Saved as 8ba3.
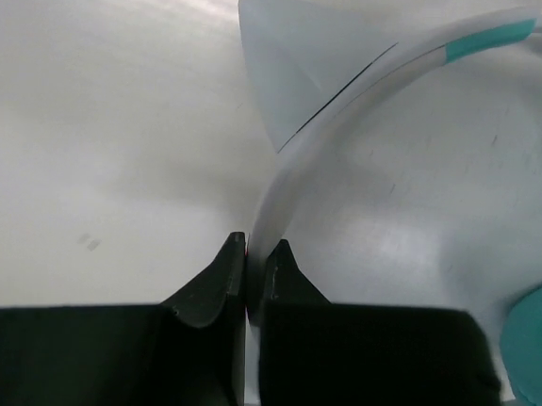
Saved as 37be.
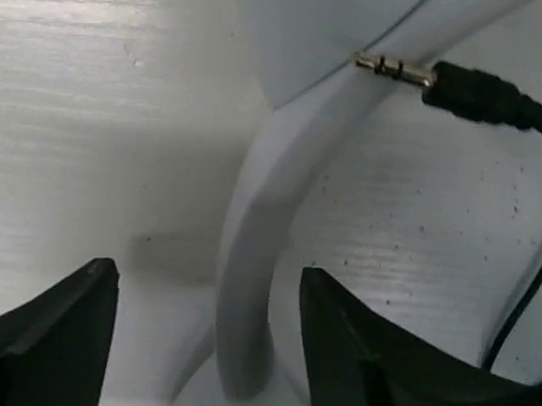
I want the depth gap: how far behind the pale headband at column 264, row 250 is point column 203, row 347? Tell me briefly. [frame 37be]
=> By about 2.4 cm.
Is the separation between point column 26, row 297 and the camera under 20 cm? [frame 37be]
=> yep
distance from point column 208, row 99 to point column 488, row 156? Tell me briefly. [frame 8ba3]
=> 11.8 cm or so.
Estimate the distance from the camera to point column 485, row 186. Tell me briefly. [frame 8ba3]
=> About 15.8 cm from the camera.
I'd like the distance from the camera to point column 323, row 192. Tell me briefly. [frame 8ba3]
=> Roughly 16.2 cm from the viewpoint.
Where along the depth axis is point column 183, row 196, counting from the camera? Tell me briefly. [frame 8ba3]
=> Looks like 16.5 cm.
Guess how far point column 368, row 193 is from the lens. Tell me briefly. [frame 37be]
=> About 16.5 cm.
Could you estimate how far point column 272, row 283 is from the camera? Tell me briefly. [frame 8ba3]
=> Estimated at 9.4 cm.
